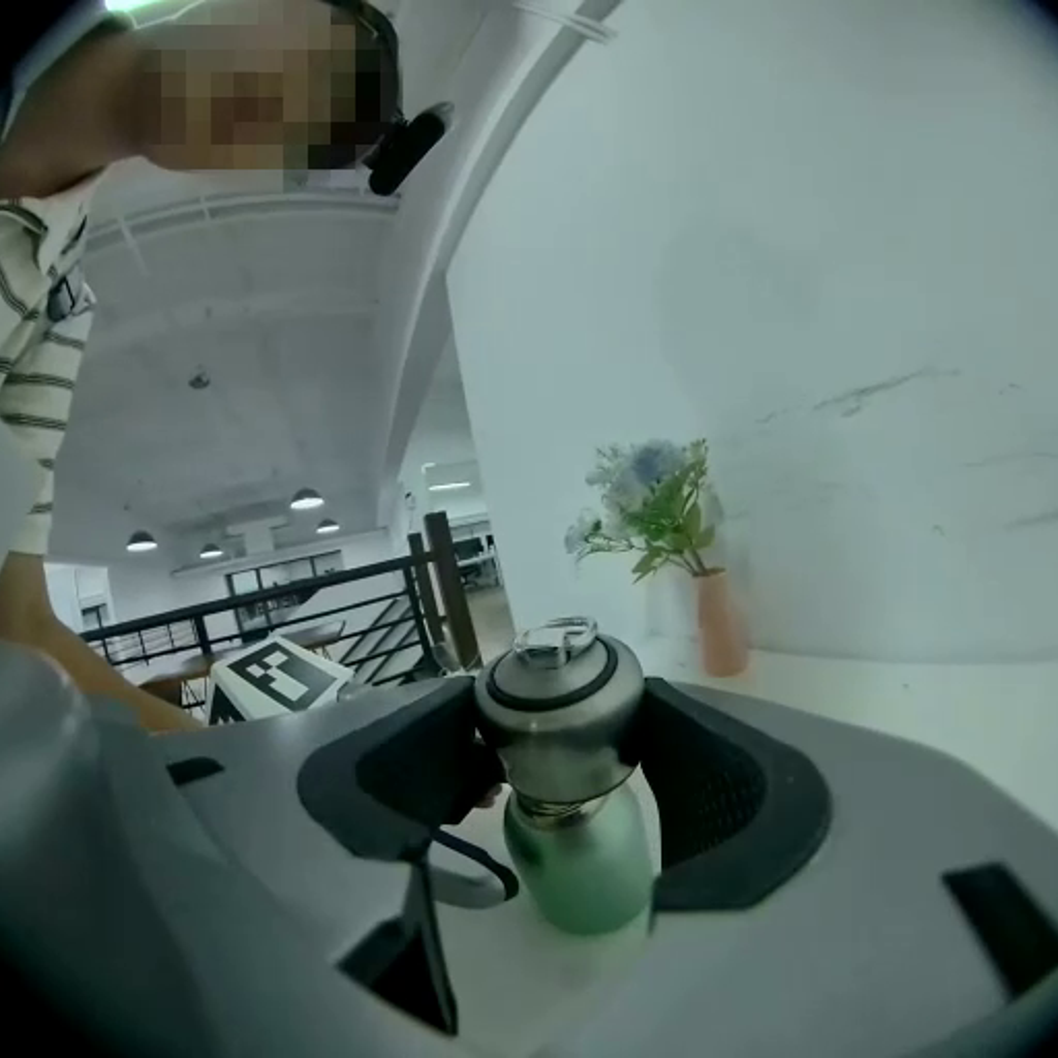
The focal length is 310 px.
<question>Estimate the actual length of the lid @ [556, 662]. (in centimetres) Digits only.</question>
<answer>3.9</answer>
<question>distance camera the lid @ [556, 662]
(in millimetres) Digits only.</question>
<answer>83</answer>
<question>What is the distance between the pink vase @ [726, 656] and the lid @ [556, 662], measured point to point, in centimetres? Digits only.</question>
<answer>35.2</answer>
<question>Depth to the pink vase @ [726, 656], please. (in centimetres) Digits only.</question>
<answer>34.1</answer>
